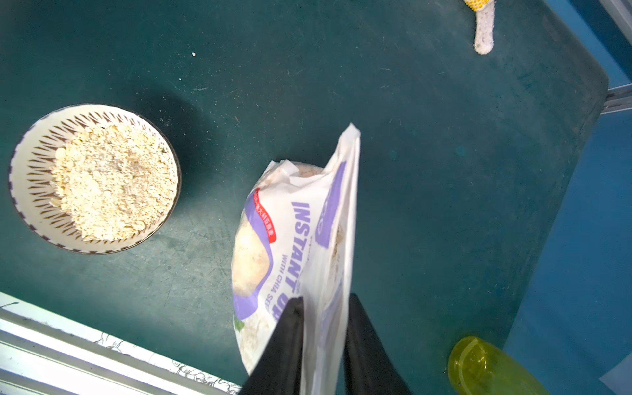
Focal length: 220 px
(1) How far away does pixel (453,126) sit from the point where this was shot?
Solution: The camera is 34.5 centimetres from pixel (453,126).
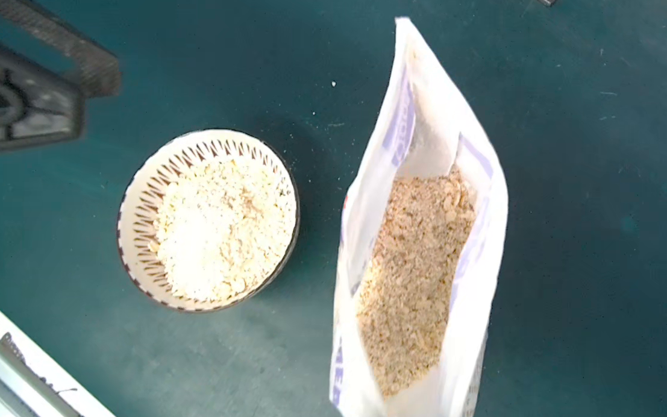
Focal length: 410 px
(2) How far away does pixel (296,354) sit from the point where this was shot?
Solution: The camera is 31.1 centimetres from pixel (296,354).
